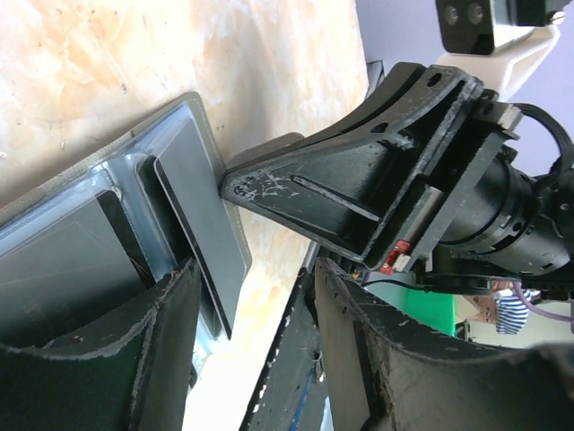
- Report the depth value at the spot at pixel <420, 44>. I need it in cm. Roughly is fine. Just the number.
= 55
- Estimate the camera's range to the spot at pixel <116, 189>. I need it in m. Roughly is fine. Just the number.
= 0.13
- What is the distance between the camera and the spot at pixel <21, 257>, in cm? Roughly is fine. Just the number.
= 10
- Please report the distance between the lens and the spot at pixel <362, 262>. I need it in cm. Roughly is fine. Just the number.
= 20
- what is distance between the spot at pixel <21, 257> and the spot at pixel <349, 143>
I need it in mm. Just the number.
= 140
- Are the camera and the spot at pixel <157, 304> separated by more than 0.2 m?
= No
